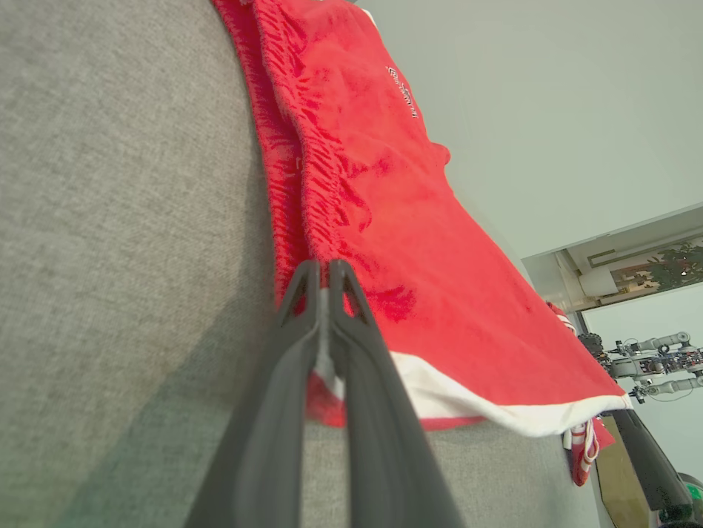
What's the straight distance from the surface at 529,96 over to the surface at 699,291? Measure in cm.
=> 354.1
What's the depth to the surface at 529,96? Measure in cm.
=> 65.3
Quick one: depth of the surface at 305,147? Measure in cm.
=> 13.8
Guess how far the surface at 699,291 is from the lens. Measure in cm.
=> 310.5
Depth to the surface at 219,202, please. Measure in cm.
=> 11.3
